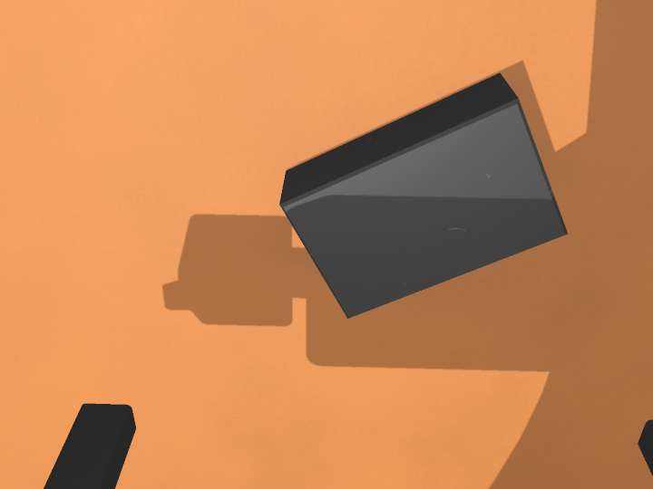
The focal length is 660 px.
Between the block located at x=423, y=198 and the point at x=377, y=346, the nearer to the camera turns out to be the block located at x=423, y=198.
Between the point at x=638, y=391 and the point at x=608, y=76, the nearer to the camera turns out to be the point at x=608, y=76.
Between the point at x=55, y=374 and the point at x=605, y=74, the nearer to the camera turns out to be the point at x=605, y=74.
